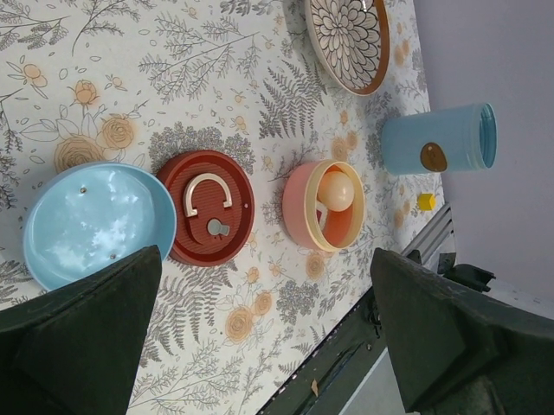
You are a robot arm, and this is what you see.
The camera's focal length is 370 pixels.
Along the viewing direction, how far away is the light-blue disc near (98,220), in millimeters?
The z-distance from the camera to the light-blue disc near (98,220) is 292 millimetres.
Which one is closer up, the surface at (163,245) or the surface at (350,324)?
Looking at the surface at (163,245) and the surface at (350,324), the camera sits closer to the surface at (163,245).
Between the light-blue disc near (98,220) and the surface at (163,245), what's the distance, in millimeters?
Taking depth into account, the light-blue disc near (98,220) and the surface at (163,245) are 56 millimetres apart.
Find the real distance, not the image one, between the surface at (332,245) and the surface at (267,373). Report lengths in millimeters.
A straight line from the surface at (332,245) to the surface at (267,373) would be 177 millimetres long.
what is distance of the surface at (267,373) to the camera
Report lengths in millimeters.
The surface at (267,373) is at a depth of 448 millimetres.
